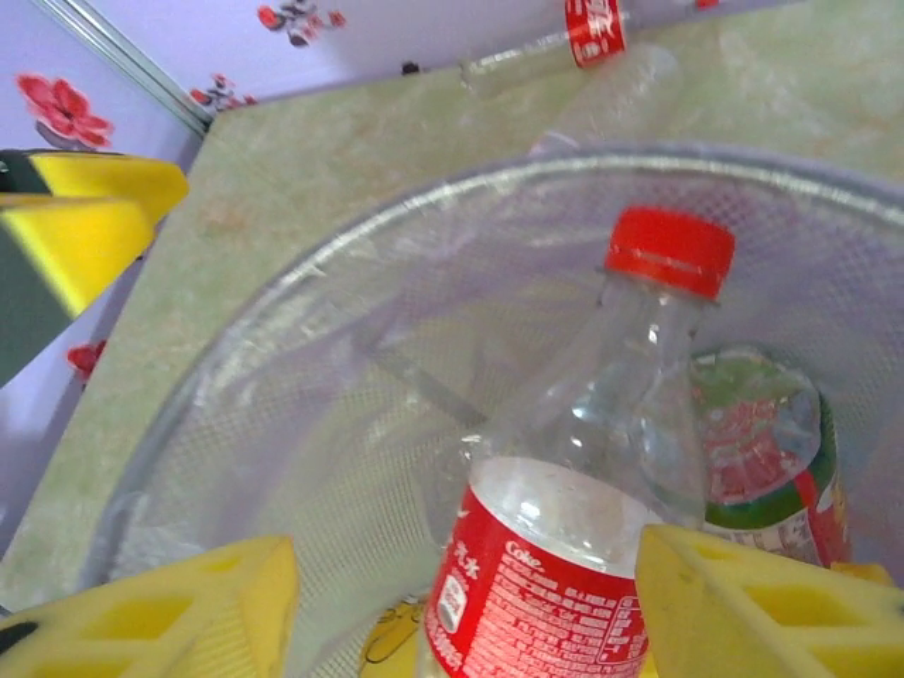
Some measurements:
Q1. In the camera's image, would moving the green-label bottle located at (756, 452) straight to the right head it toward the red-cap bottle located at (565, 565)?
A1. No

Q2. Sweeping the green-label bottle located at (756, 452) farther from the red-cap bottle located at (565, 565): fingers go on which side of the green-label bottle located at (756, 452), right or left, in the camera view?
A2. Left

